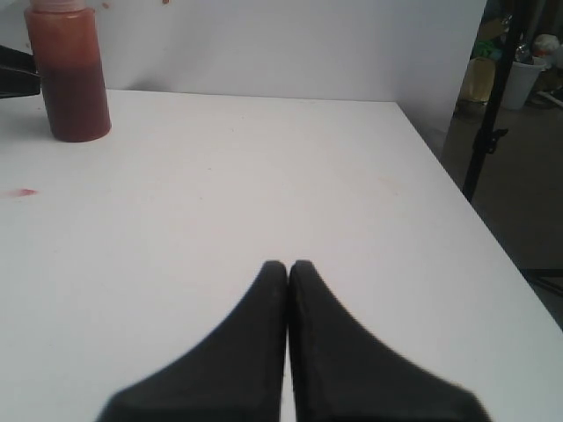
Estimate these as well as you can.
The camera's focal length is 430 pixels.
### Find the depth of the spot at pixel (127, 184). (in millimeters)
I'd estimate 481 millimeters.

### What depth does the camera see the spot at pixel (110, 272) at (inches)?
The spot at pixel (110, 272) sits about 14.5 inches away.

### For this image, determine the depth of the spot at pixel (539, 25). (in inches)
130.0 inches, roughly.

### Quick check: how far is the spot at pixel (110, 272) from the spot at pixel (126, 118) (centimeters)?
Roughly 31.9 centimeters in a straight line.

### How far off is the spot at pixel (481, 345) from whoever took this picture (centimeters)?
The camera is 33.5 centimeters from the spot at pixel (481, 345).

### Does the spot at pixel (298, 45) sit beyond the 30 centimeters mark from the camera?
yes

